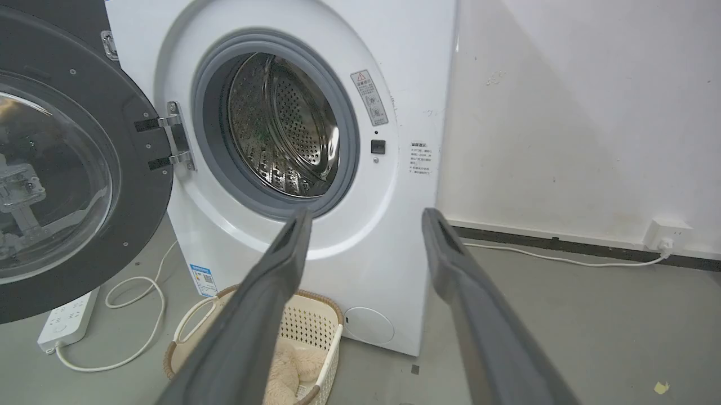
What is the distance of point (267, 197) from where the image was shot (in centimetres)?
59.3

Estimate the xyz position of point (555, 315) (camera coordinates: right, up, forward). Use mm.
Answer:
(506, -303, 696)

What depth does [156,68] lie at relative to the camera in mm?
484

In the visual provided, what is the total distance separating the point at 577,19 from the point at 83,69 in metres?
1.029

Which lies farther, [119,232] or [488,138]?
[488,138]

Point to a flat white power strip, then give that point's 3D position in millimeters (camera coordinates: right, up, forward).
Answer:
(67, 324), at (-754, -326, 671)

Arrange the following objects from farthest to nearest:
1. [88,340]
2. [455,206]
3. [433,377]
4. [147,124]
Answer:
[455,206]
[88,340]
[433,377]
[147,124]

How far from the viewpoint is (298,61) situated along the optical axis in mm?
404

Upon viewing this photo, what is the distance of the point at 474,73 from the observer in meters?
0.782

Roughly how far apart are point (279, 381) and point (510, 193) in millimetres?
829

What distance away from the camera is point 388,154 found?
0.427 meters

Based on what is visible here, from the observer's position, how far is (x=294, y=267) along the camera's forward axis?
88mm

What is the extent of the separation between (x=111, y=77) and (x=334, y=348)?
0.571m

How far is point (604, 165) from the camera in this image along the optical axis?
779mm

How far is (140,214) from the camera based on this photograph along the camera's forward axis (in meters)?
0.512

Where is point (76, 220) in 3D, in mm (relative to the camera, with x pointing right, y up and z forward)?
(-457, -35, 427)

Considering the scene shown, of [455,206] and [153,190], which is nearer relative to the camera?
[153,190]

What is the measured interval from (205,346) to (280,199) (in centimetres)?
55.7
